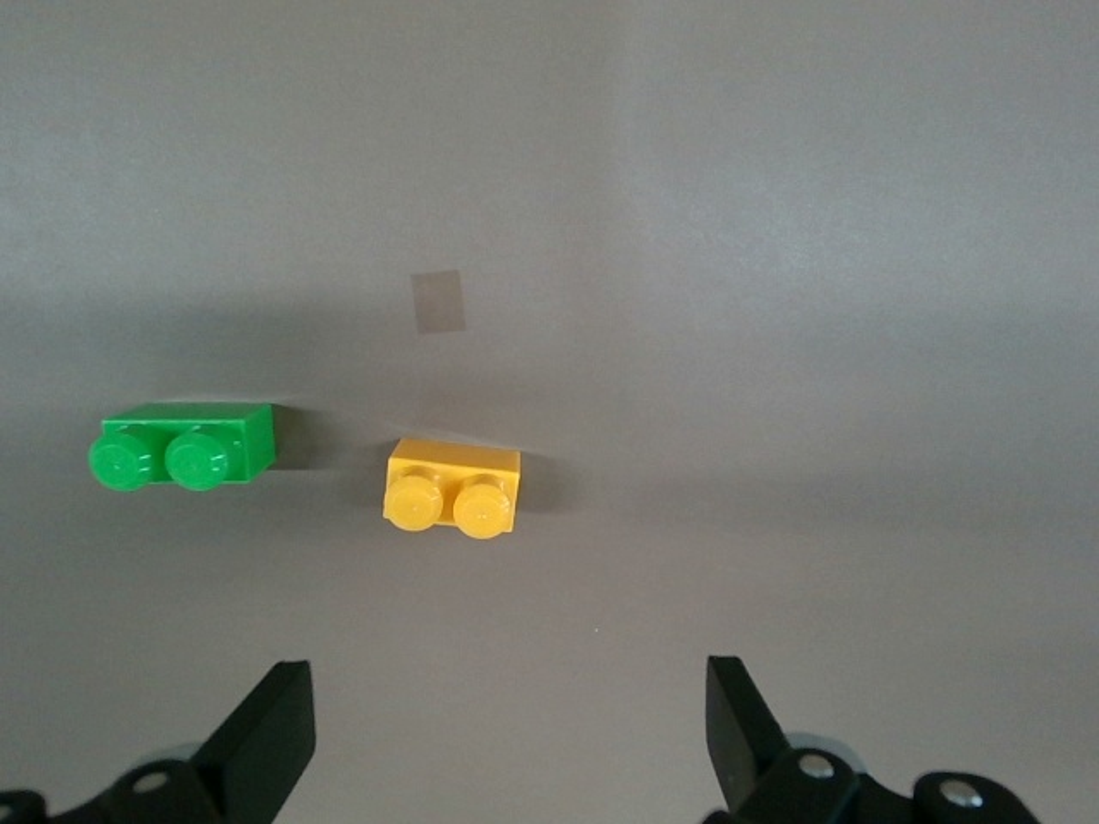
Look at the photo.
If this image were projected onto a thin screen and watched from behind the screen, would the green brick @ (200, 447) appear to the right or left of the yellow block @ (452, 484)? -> right
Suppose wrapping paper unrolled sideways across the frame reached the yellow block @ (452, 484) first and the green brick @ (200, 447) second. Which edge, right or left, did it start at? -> right
